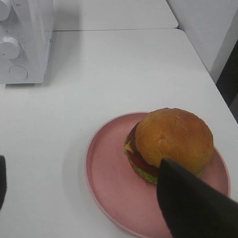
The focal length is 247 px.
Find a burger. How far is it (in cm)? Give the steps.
Location: (169, 144)
Edges: (125, 152), (212, 136)
Size in pixels = sqrt((212 - 125)^2 + (152 - 136)^2) = 88 px
Actual size: about 11.9 cm
Distance from the camera = focal length * actual size / size in pixels = 247 * 11.9 / 88 = 33.4 cm
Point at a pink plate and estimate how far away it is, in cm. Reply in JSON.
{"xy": [111, 184], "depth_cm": 36.0}
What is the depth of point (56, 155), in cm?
40.7
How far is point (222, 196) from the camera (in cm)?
8.6
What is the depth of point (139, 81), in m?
0.54
